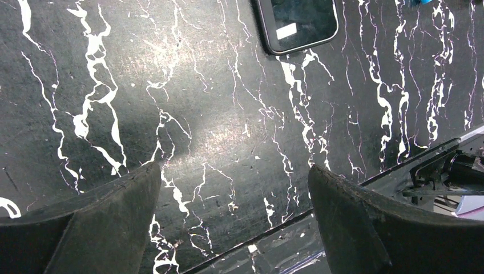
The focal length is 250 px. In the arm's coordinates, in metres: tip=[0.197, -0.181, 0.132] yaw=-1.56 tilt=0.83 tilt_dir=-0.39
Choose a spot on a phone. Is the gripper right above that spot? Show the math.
Phone: at (299, 24)
Spot straight below the gripper: (191, 142)
Error right in the picture ≈ 0.118 m
Error up in the picture ≈ 0.127 m
Picture right, in the arm's axes = (cos(yaw), sin(yaw)) = (cos(-1.56), sin(-1.56)) = (0.011, -1.000)
Picture up, in the arm's axes = (-sin(yaw), cos(yaw)) = (1.000, 0.011)
Move = error right · picture right + error up · picture up = 0.118 · (0.011, -1.000) + 0.127 · (1.000, 0.011) = (0.128, -0.117) m
New position = tip + move = (0.197, -0.181) + (0.128, -0.117) = (0.325, -0.298) m
Length of the move = √(0.128² + (-0.117)²) = 0.173 m
Lined up (within 0.02 m)? 0.173 ≥ 0.02, so no
